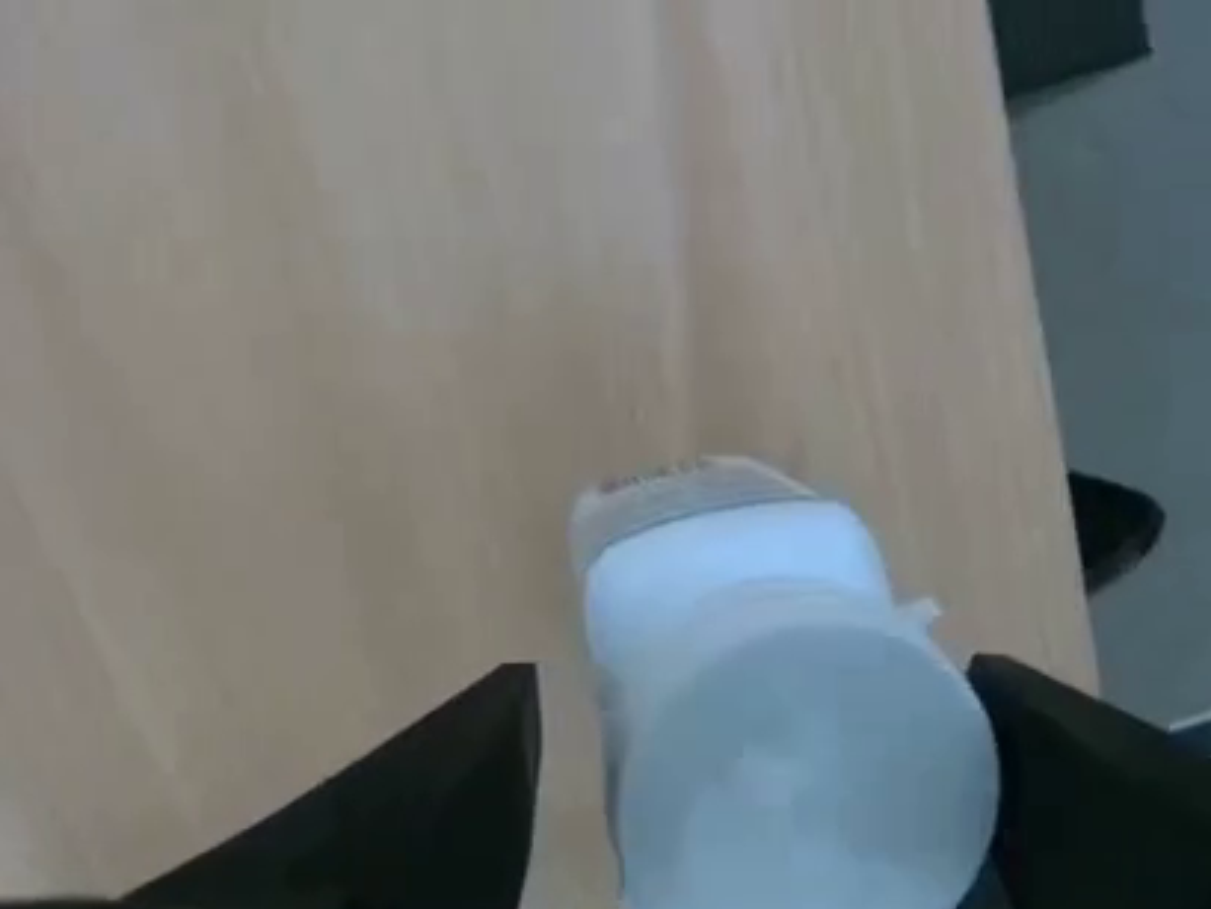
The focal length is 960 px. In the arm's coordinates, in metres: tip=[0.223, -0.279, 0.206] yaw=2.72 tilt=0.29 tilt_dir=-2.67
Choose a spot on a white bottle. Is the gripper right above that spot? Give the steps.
White bottle: pixel (774, 762)
Where the gripper would land: (756, 703)
Gap right in the picture ≈ -0.004 m
Gap up in the picture ≈ 0.000 m
Picture right, in the arm's axes = (cos(yaw), sin(yaw)) = (cos(2.72), sin(2.72)) = (-0.912, 0.409)
Picture up, in the arm's axes = (-sin(yaw), cos(yaw)) = (-0.409, -0.912)
Move = gap right × picture right + gap up × picture up = -0.004 × (-0.912, 0.409) + 0.000 × (-0.409, -0.912) = (0.004, -0.002) m
Target = tip + move = (0.223, -0.279) + (0.004, -0.002) = (0.227, -0.281) m
Length of the move = √(0.004² + (-0.002)²) = 0.004 m
Lined up (within 0.02 m)? 0.004 < 0.02, so yes
